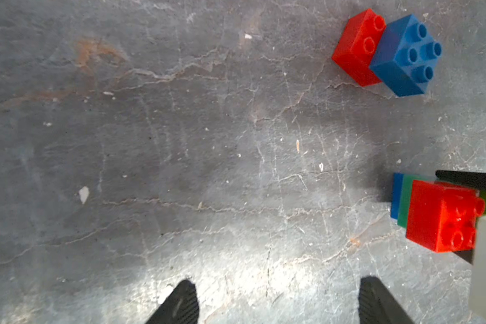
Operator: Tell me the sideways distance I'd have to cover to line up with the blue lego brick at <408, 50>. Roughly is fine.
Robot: right 7 centimetres
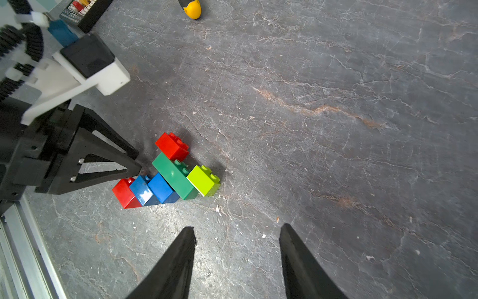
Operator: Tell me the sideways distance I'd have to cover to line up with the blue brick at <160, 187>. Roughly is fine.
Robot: left 9 centimetres
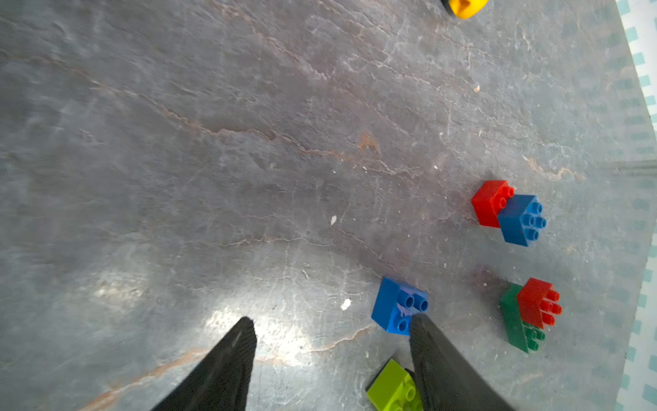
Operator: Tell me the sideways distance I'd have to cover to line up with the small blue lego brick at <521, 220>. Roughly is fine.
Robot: right 17 centimetres
